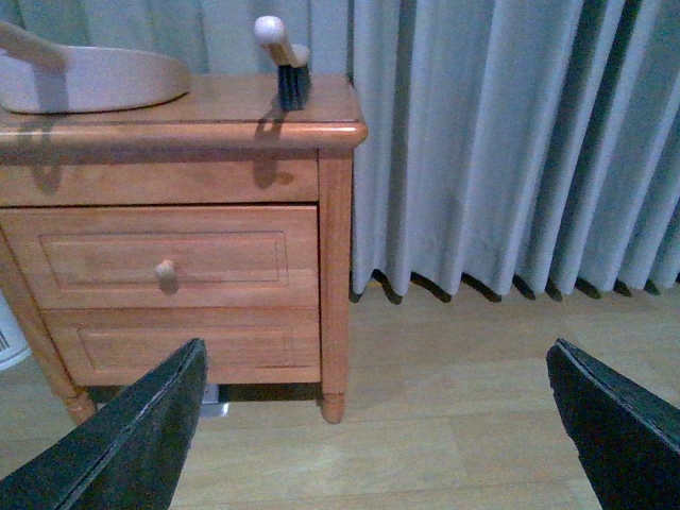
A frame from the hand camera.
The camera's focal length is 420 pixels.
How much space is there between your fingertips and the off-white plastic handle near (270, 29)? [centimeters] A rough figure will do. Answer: I'd put it at 42 cm.
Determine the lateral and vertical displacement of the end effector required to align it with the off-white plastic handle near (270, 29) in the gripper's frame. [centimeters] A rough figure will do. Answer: It's 8 cm left and 6 cm up.
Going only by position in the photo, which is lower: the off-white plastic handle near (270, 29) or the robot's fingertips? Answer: The robot's fingertips are lower in the photo.
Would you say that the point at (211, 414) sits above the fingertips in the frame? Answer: No.
